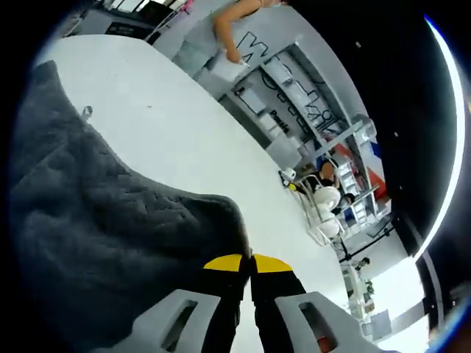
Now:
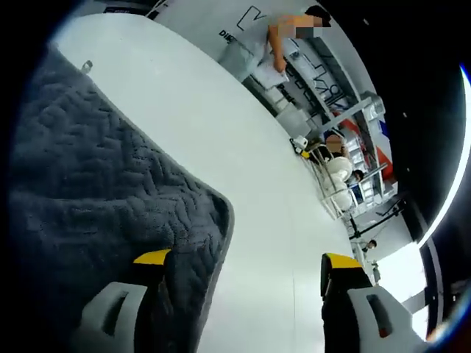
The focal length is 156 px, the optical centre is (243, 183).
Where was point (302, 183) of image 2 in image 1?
[287, 216]
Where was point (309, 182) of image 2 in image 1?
[296, 214]
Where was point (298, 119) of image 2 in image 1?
[290, 147]
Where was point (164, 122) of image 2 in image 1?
[156, 174]
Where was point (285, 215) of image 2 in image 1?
[266, 252]
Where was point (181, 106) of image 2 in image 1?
[172, 154]
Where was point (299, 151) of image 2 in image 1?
[286, 183]
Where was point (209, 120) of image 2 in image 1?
[197, 166]
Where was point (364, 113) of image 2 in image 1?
[355, 137]
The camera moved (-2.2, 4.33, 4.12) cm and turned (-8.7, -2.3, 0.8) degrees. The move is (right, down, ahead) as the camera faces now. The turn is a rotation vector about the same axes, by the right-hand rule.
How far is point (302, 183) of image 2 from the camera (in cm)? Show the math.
In image 1: (287, 216)
Lens distortion: small
Corrected for the turn = (287, 216) rotated by (8.7, 2.3, -0.8) degrees = (293, 191)
Shift in x = 293 − 302 = -9 px, too small to triangulate
Estimated depth ≈ 60.5 cm
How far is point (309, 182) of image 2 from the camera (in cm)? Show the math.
In image 1: (296, 214)
Lens distortion: small
Corrected for the turn = (296, 214) rotated by (8.7, 2.3, -0.8) degrees = (302, 189)
Shift in x = 302 − 309 = -7 px, too small to triangulate
Estimated depth ≈ 72.9 cm
